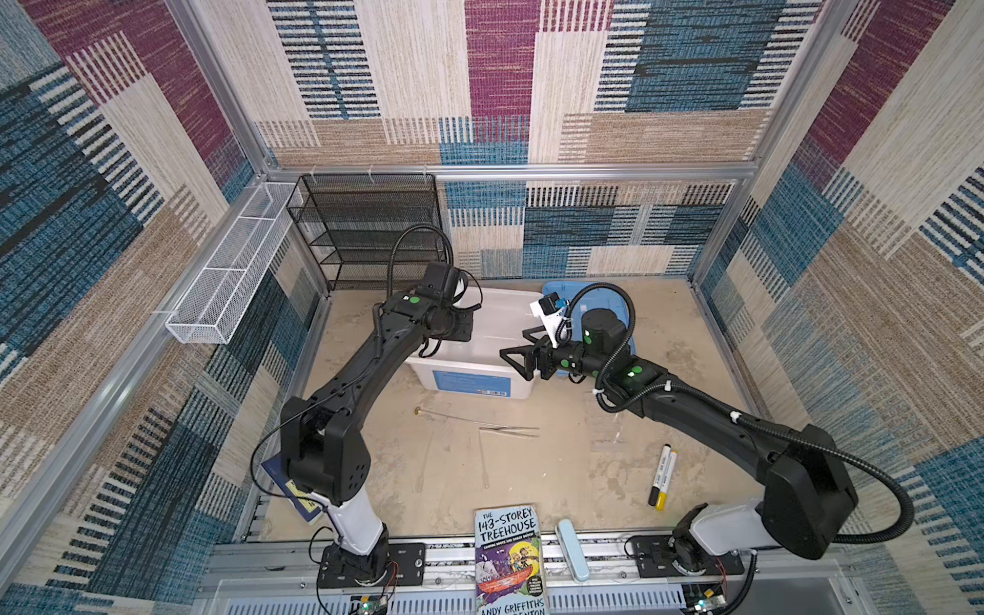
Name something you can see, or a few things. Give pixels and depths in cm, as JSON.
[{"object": "long metal spatula rod", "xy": [418, 410], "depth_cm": 94.8}, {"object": "metal tweezers", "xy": [501, 428], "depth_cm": 91.9}, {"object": "clear test tube rack", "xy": [607, 435], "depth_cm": 89.4}, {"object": "black mesh shelf rack", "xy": [371, 231], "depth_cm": 112.3}, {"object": "treehouse paperback book", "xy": [510, 565], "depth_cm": 71.8}]
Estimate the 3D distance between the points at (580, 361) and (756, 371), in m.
0.628
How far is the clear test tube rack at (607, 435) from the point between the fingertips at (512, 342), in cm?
33.7
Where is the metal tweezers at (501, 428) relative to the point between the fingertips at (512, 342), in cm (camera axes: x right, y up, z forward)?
-1.8, -21.2, 14.6
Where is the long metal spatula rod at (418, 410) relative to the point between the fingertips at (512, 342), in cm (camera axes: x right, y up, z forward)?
-22.2, -17.7, 17.4
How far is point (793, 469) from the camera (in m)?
0.424
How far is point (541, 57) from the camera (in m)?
0.793
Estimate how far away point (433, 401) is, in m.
0.973
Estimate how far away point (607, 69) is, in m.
0.815
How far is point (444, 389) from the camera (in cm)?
95.3
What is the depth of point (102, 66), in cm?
56.7
